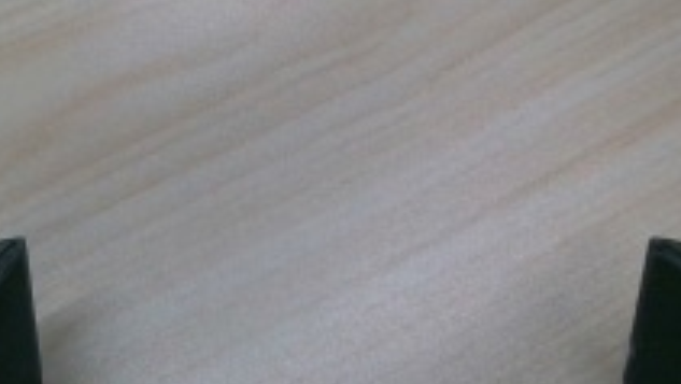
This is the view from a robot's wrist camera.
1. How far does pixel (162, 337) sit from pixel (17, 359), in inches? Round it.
1 in
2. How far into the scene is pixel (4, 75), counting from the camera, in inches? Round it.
5 in
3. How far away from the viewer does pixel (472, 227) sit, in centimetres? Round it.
12 cm
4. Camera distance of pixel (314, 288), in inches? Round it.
4 in
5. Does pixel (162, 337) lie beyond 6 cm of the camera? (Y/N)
Y
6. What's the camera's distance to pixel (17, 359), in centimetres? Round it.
8 cm
